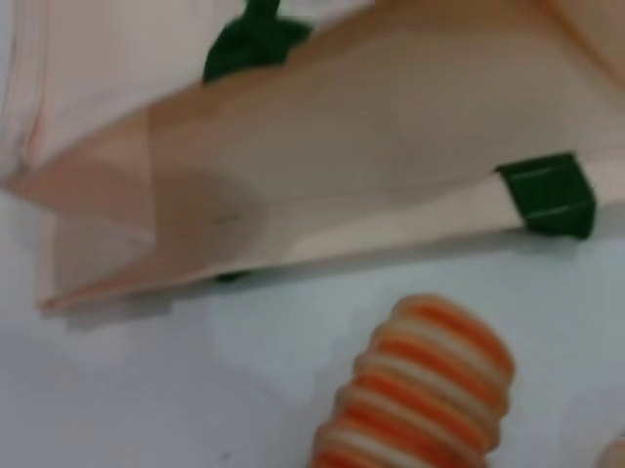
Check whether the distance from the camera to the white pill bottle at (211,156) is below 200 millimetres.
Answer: I can't answer that: there isn't a white pill bottle in the photo.
What's the z-distance of the surface at (131,400) from the camera? Tell me briefly.
Answer: Approximately 229 millimetres.
Depth of the surface at (286,442) from the viewer? Tell me briefly.
Answer: Estimated at 230 millimetres.
How far does the camera sit from the cloth bag at (293,166)? Tell me briefly.
Answer: The camera is 279 millimetres from the cloth bag at (293,166).
